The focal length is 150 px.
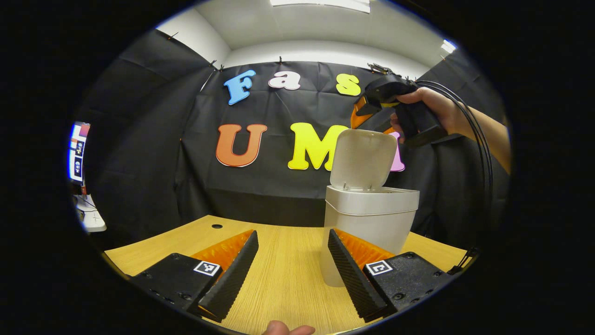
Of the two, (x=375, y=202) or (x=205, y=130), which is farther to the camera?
(x=205, y=130)

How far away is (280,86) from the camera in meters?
0.844

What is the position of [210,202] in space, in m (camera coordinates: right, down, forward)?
(-0.483, 0.203, 0.732)

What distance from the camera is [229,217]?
73.3 cm

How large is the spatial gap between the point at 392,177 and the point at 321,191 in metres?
0.439

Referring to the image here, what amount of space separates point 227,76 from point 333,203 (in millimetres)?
1226

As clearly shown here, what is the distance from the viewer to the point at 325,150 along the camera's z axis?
797 mm

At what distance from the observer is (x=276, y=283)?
0.255m

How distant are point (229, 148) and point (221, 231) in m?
0.506

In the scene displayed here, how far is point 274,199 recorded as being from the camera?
2.425 feet

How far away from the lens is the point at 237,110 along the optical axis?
817 millimetres

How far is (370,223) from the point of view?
0.220 m

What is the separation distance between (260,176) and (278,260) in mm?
498

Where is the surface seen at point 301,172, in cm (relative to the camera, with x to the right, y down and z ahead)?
(3.4, 0.9, 78.1)

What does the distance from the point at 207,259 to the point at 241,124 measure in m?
0.873

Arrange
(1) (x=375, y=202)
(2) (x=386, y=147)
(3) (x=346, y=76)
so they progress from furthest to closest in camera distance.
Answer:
(3) (x=346, y=76), (2) (x=386, y=147), (1) (x=375, y=202)

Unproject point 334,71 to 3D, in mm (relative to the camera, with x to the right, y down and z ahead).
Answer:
(292, -847, 850)

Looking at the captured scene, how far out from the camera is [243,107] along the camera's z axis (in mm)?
823

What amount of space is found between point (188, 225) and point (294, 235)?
472 mm

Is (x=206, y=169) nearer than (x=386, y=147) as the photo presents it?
No

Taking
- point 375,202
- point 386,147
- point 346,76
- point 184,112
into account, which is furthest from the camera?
point 346,76

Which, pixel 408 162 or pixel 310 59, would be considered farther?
pixel 310 59

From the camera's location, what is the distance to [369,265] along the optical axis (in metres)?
0.065
